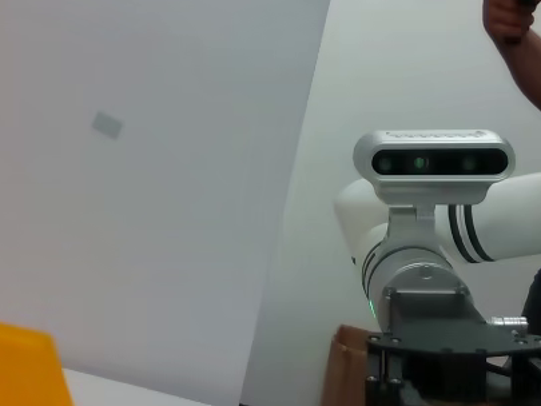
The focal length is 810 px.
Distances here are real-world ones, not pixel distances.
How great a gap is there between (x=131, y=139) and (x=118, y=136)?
0.015 m

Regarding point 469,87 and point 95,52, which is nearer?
point 95,52

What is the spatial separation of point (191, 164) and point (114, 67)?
134 millimetres

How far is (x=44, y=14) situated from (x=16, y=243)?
9.84 inches

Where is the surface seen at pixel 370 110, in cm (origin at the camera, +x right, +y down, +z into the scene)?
(33.9, -31.6, 278.8)

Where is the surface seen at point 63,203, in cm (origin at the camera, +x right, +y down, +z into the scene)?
(-22.5, 0.1, 87.6)

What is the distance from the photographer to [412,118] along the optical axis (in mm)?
2801

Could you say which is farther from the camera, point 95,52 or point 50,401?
point 95,52

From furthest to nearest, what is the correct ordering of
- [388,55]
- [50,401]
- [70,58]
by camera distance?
[388,55]
[70,58]
[50,401]

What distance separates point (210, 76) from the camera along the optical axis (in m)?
0.874

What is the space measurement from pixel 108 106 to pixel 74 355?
0.278 meters

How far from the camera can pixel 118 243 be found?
88.3 centimetres

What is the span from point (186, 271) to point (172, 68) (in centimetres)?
22.2

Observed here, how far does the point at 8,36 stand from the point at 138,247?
0.870 ft

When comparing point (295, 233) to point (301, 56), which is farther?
point (295, 233)

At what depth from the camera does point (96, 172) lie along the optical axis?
2.871ft

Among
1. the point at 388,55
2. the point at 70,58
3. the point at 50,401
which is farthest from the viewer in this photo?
the point at 388,55

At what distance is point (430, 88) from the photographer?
2.791m

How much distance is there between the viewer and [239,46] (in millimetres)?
874

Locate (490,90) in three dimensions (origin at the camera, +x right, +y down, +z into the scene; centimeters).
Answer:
(74.0, -38.2, 280.3)

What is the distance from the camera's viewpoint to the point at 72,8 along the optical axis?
0.857 m

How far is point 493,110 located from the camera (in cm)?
281.0

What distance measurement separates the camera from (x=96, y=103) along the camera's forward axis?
0.868 metres
